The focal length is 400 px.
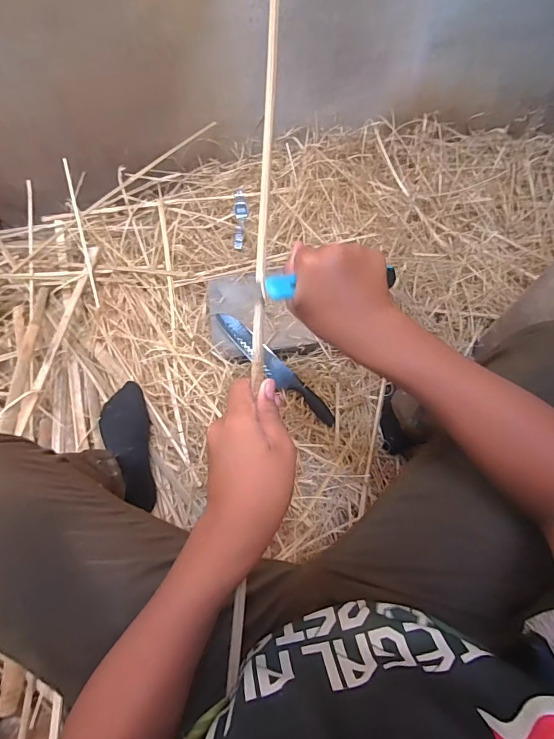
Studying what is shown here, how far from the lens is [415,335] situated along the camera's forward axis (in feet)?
1.137

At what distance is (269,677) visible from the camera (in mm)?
294

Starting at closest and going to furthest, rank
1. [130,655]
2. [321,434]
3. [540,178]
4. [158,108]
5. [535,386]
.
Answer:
1. [130,655]
2. [535,386]
3. [321,434]
4. [158,108]
5. [540,178]

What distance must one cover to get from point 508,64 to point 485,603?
3.546 ft

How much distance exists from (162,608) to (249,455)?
128mm

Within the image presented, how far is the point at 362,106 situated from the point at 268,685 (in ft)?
3.457

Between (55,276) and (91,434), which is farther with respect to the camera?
(55,276)

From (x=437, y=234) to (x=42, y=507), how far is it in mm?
931

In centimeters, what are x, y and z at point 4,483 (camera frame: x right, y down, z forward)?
(-22.1, 9.2, 32.5)

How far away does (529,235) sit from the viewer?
945mm

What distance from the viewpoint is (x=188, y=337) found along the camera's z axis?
0.839 metres

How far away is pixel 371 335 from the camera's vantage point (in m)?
0.356

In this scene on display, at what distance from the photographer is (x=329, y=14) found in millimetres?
758

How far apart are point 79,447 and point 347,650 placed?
626 mm

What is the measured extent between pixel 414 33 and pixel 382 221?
35.9 centimetres

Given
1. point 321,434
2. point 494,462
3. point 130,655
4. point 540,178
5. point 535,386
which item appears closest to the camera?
point 130,655

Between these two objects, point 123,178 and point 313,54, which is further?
point 123,178

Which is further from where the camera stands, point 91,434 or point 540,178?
point 540,178

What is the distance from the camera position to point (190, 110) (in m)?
0.889

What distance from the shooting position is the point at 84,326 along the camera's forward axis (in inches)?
33.68

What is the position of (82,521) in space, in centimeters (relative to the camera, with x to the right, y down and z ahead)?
(-17.0, 13.3, 35.2)

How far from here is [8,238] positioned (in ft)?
3.309

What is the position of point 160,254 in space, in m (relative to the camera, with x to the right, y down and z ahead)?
(-0.264, -0.260, 0.908)
